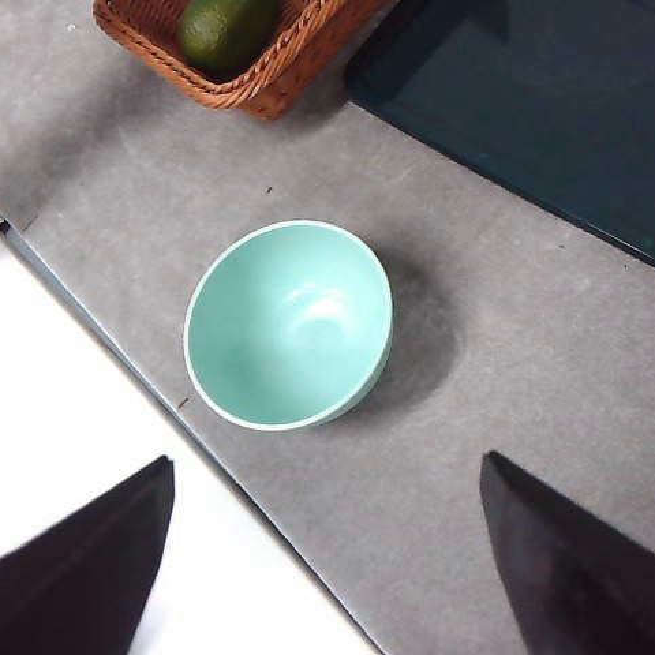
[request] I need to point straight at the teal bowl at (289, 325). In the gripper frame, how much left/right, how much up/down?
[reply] Left: 0.023 metres and down: 0.068 metres
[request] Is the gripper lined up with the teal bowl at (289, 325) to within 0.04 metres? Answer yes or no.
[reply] No
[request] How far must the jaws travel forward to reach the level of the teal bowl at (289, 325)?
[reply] 0.258 metres
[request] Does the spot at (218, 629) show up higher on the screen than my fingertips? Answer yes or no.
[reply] No
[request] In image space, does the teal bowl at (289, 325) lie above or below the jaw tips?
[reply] Above
